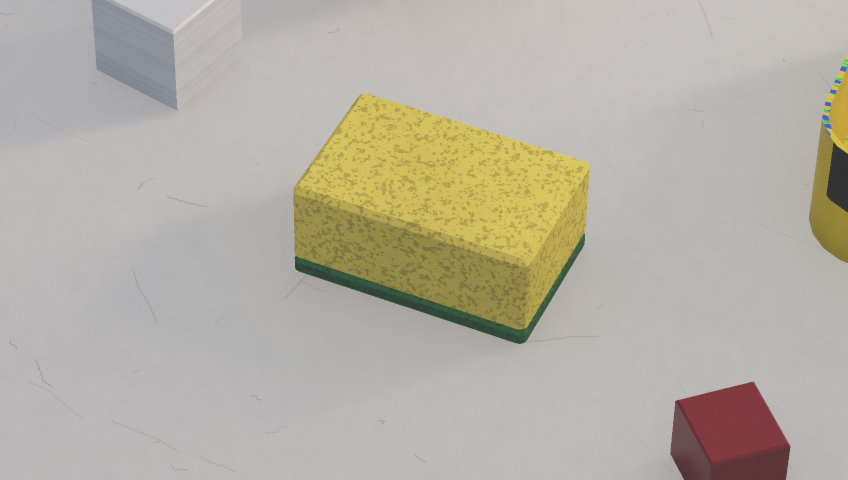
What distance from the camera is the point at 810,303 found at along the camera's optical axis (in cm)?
114.9

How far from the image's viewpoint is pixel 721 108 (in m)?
1.222

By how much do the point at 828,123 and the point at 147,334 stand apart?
0.811 feet

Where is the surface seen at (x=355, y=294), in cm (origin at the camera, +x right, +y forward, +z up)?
(-2.4, 114.9, -1.9)

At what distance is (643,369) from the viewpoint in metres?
1.125

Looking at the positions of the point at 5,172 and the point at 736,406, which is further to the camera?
the point at 5,172

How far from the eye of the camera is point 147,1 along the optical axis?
120.2 cm

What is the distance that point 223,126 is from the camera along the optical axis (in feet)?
3.974

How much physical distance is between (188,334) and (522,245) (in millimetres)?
121

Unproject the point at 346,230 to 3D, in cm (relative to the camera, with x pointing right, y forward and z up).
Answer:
(-2.7, 113.1, 0.3)

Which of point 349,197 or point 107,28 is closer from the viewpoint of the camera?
point 349,197

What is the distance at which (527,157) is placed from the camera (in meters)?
1.142

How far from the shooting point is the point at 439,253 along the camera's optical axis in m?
1.119

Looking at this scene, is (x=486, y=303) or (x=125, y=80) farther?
(x=125, y=80)

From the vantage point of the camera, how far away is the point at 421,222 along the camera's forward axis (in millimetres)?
1118

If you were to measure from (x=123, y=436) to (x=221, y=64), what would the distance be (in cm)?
18.5
